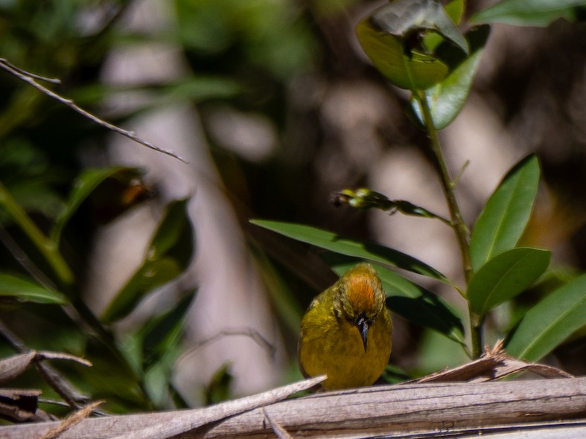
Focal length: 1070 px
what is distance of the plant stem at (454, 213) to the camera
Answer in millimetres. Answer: roughly 525 mm
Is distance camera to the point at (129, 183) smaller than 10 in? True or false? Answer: false
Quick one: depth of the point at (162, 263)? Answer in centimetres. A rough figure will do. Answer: roughly 63 cm
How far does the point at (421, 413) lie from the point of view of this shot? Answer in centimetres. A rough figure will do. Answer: roughly 50 cm
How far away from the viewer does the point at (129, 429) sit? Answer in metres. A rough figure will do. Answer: roughly 0.49 m
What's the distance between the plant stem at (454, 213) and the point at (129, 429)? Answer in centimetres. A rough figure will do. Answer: roughly 19 cm
